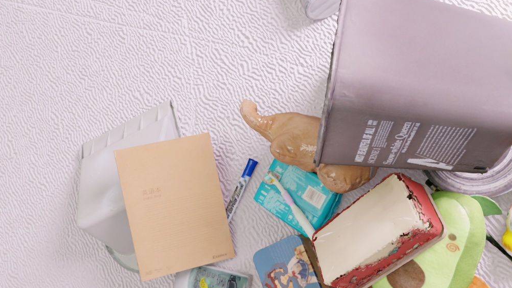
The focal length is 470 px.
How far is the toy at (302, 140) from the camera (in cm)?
70.8
